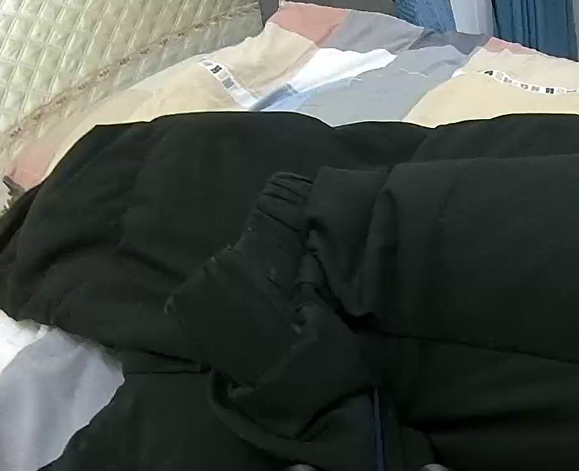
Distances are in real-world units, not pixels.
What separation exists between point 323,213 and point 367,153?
118 millimetres

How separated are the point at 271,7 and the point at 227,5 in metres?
0.205

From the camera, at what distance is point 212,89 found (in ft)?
1.804

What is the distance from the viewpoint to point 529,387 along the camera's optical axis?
0.081 metres

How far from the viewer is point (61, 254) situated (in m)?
0.258

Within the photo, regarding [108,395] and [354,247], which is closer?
[354,247]

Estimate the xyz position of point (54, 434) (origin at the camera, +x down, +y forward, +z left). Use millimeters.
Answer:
(100, 166, 138)

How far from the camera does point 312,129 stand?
235mm

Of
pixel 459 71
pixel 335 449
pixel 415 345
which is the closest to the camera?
pixel 335 449

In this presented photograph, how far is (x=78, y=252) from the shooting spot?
9.77 inches

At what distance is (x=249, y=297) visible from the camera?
4.06 inches

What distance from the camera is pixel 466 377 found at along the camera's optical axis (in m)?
0.093

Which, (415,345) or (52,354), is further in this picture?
(52,354)

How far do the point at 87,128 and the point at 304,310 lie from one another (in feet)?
1.913

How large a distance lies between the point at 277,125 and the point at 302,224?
12.7 centimetres

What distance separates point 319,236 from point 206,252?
0.275 ft

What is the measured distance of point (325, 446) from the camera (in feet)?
0.274

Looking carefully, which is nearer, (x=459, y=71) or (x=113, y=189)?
(x=113, y=189)

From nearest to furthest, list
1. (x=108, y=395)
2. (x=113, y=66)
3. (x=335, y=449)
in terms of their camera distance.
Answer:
(x=335, y=449) → (x=108, y=395) → (x=113, y=66)

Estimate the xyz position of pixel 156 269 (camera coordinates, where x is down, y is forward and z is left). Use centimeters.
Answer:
(1.6, 19.9, 7.2)

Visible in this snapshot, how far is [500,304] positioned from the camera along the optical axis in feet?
0.302

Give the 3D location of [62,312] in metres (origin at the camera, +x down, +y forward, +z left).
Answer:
(0.043, 0.225, 0.155)

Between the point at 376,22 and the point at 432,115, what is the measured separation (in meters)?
0.502
